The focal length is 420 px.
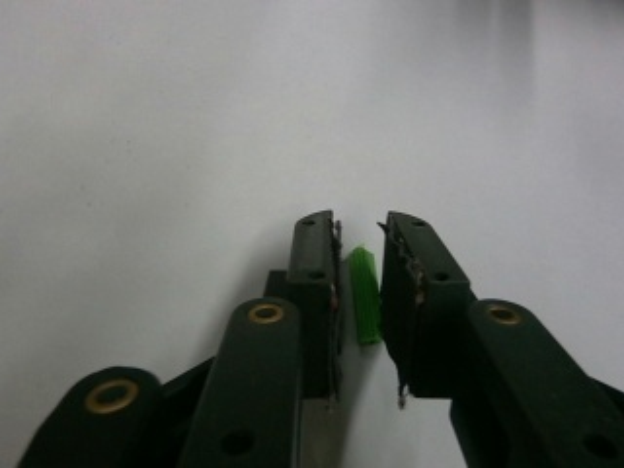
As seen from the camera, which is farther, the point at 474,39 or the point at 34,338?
the point at 474,39

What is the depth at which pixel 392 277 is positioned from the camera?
0.09 metres

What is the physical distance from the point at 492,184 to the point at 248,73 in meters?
0.09

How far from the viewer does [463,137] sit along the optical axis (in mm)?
151

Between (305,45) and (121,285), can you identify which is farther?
(305,45)

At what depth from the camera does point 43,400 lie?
0.277 feet

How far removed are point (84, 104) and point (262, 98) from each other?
0.05 meters

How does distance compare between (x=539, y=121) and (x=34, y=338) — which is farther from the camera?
(x=539, y=121)

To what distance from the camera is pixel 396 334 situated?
8.3 centimetres

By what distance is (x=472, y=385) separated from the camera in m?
0.07

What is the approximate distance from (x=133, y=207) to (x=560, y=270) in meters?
0.13

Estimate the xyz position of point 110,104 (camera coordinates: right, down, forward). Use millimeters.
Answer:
(-57, -37, 121)

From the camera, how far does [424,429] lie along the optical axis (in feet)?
0.33

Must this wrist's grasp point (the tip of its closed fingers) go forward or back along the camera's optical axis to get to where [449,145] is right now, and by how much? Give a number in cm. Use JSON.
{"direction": "forward", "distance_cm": 3.4}

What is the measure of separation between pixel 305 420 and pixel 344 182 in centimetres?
6.8

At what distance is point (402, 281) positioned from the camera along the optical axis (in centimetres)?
8.1

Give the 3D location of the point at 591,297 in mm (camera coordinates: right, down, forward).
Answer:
(88, 20, 131)

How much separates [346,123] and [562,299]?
8.8 centimetres

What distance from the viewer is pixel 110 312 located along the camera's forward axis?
0.312ft

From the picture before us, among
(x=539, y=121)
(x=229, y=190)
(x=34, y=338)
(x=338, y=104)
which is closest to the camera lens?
(x=34, y=338)

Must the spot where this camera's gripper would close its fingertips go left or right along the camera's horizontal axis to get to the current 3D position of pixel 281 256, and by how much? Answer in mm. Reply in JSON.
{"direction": "left", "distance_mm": 20}

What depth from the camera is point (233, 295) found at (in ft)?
0.34

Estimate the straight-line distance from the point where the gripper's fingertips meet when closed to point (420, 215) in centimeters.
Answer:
3.0

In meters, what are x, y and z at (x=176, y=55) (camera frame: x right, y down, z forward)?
(-0.043, -0.057, 0.136)

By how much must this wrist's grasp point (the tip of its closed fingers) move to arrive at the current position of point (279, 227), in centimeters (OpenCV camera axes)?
(-2.0, -0.9, 0.3)

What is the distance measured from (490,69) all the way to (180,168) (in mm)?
135

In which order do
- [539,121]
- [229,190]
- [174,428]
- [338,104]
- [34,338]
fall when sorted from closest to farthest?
1. [174,428]
2. [34,338]
3. [229,190]
4. [338,104]
5. [539,121]
